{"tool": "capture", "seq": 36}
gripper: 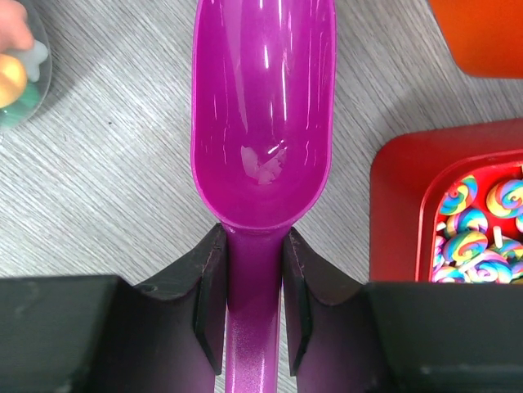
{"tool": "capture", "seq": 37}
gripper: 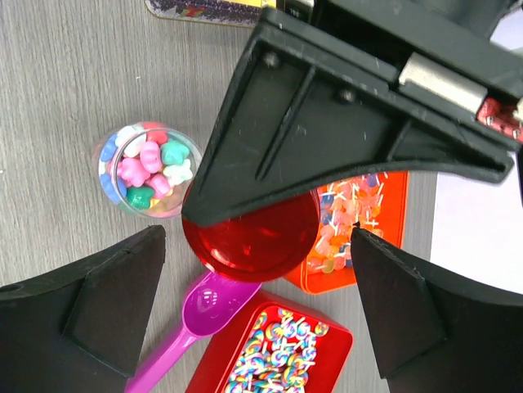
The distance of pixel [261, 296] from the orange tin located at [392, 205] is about 9.7 in.
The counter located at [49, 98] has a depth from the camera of 10.9 in.
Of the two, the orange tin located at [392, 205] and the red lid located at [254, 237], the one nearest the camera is the red lid.
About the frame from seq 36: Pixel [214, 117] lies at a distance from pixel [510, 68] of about 5.1 in.
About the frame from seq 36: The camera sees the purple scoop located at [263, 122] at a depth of 4.9 in.
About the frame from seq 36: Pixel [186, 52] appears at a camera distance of 6.0 in.
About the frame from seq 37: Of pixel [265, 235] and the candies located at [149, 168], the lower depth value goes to pixel [265, 235].
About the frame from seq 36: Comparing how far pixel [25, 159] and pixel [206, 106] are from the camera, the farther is pixel [25, 159].
